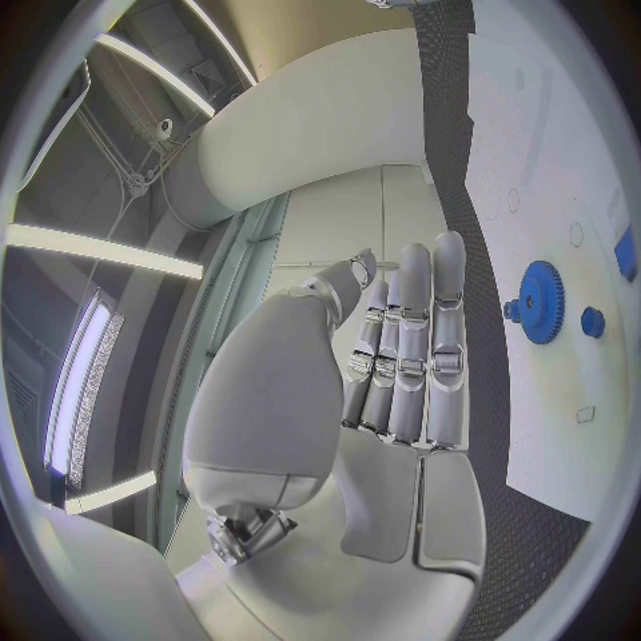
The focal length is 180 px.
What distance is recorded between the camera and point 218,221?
1.557 m

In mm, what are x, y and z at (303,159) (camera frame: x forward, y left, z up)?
(1067, 135, 899)

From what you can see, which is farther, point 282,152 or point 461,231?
point 282,152

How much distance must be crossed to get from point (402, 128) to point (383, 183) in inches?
20.89

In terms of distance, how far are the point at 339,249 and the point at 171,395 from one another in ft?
5.722

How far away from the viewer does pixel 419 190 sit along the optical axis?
1.214 metres

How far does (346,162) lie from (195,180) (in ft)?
4.085

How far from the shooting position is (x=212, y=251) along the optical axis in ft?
5.498

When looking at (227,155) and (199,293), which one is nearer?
(227,155)

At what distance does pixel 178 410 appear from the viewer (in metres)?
1.284

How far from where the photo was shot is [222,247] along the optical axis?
1.751 meters

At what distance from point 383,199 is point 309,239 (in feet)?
2.171

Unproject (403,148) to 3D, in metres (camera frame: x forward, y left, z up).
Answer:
(0.917, -0.527, 0.905)

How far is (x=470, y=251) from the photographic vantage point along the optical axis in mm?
258

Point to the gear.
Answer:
(541, 302)

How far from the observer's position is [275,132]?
35.63 inches

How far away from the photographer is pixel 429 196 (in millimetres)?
1173

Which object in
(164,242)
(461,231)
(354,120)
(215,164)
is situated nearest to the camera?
(461,231)
